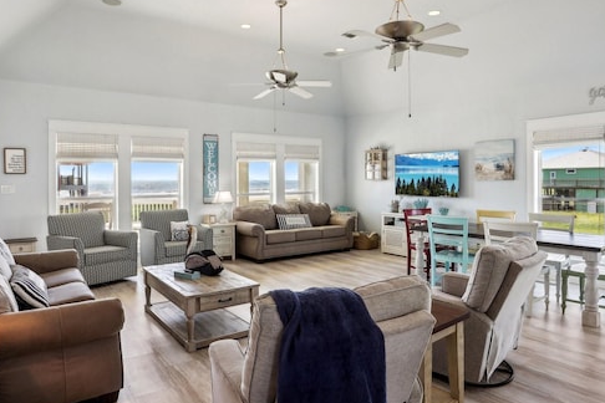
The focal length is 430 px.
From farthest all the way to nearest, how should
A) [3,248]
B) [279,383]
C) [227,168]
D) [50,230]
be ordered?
[227,168] > [50,230] > [3,248] > [279,383]

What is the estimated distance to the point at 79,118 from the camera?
619cm

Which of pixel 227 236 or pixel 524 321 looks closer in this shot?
pixel 524 321

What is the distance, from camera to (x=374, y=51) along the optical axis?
703cm

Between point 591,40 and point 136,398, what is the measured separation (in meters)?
6.04

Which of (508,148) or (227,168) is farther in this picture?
(227,168)

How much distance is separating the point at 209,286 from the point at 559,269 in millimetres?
3643

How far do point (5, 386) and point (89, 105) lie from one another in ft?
16.0

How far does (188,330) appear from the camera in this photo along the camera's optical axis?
353 cm

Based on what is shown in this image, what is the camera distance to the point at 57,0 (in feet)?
15.1

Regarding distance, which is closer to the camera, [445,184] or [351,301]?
[351,301]

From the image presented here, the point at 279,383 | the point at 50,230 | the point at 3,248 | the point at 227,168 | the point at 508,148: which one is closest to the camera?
the point at 279,383

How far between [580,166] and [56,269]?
649 cm

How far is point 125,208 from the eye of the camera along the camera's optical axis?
21.9 ft

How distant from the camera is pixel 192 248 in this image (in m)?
5.86

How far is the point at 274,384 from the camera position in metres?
1.58

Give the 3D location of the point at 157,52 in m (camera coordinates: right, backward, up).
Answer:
(-2.13, -6.06, 2.18)

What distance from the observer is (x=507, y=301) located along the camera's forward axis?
2758 millimetres

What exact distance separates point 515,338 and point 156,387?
2635 millimetres

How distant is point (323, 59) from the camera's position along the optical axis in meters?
7.49

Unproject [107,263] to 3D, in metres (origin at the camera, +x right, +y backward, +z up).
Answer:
(-2.50, -5.42, -0.78)

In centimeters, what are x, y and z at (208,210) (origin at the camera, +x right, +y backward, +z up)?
(-168, -754, -16)

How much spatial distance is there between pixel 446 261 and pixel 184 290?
9.53ft
